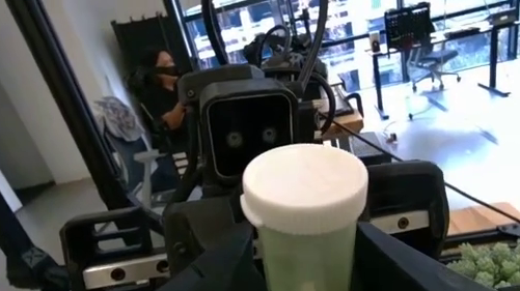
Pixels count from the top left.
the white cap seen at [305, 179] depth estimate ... 7 cm.
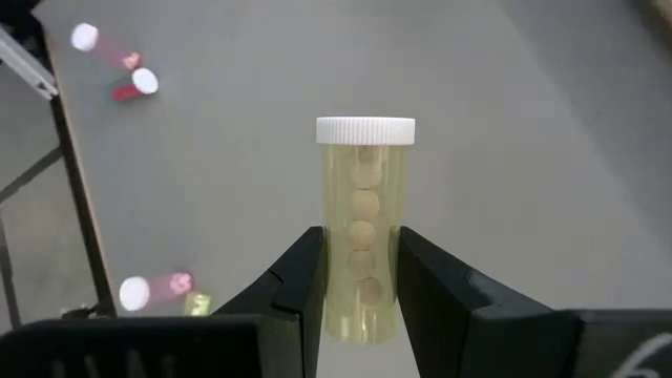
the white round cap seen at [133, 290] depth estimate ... 28 cm.
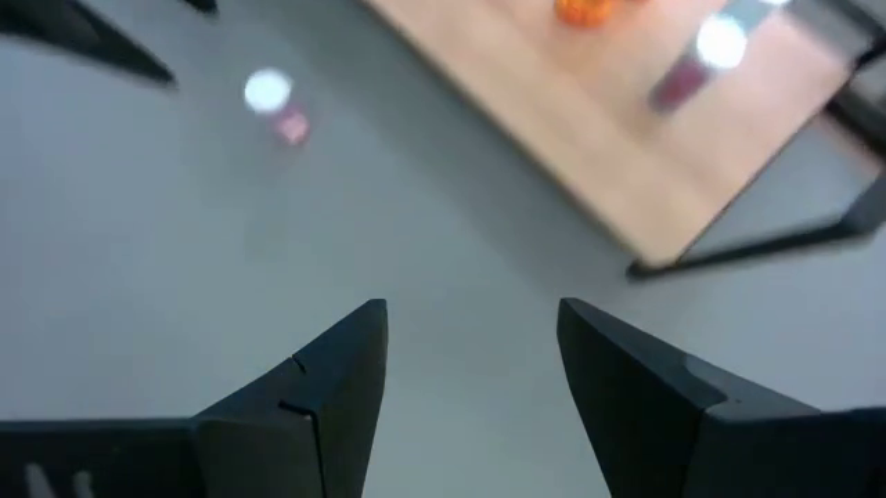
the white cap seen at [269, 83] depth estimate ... 28 cm.
